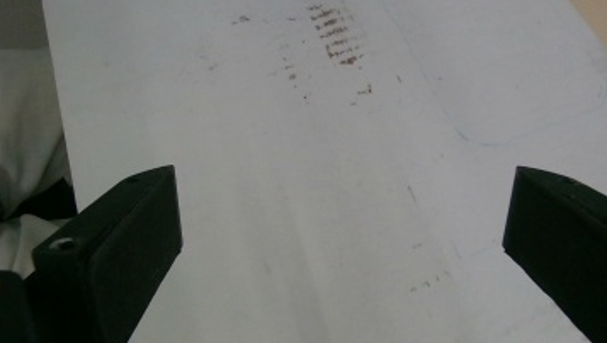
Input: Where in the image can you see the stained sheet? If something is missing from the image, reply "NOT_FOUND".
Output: x=330, y=170
